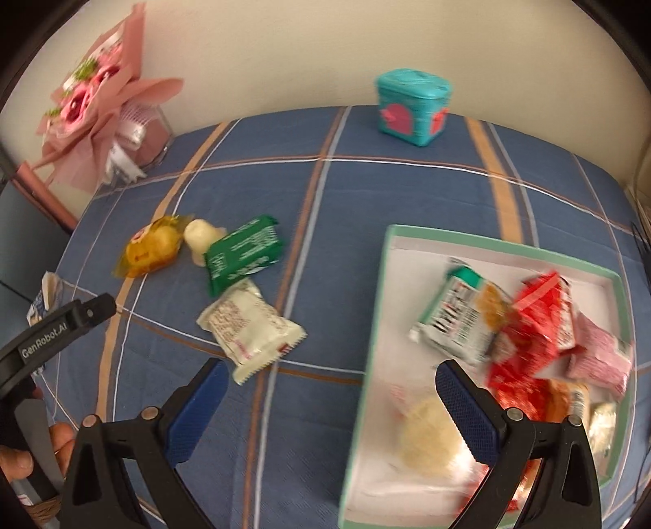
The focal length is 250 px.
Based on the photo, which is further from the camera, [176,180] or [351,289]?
[176,180]

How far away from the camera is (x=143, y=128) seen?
24.7 cm

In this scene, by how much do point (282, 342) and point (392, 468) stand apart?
0.128 meters

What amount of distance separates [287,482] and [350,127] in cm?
40.3

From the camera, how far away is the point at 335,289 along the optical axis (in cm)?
20.6

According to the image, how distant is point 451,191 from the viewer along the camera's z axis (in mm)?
227

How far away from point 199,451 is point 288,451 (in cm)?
8.6

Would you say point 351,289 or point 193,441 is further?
point 351,289

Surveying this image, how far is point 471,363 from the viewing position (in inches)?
5.71

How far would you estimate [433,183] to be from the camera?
0.768 ft

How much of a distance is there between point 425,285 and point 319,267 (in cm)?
9.1

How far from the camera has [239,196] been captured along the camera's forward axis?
0.874ft

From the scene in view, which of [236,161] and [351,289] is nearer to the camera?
[351,289]

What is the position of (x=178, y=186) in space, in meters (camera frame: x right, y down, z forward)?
(-0.225, -0.149, 0.303)

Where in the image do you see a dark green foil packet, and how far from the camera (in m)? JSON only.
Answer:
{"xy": [242, 255], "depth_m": 0.203}

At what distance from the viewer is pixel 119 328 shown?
0.731 ft

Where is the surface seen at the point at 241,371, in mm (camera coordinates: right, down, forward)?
(-66, 63, 171)

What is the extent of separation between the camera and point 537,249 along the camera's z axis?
164mm
